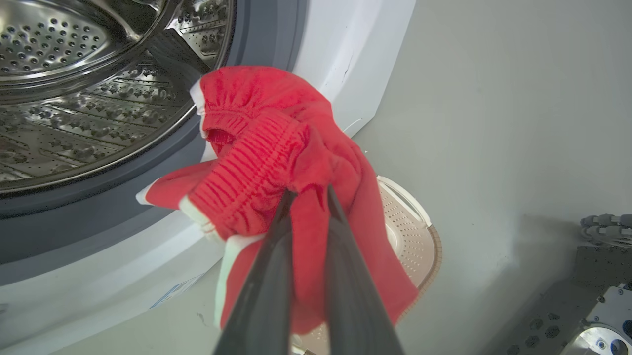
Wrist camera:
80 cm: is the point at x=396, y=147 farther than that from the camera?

no

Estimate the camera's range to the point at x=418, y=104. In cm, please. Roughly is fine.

61 cm

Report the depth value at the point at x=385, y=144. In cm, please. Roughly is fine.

60 cm

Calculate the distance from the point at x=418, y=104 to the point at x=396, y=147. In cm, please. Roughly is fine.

13 cm

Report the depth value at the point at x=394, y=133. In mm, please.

604 mm

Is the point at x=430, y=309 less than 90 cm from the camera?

yes

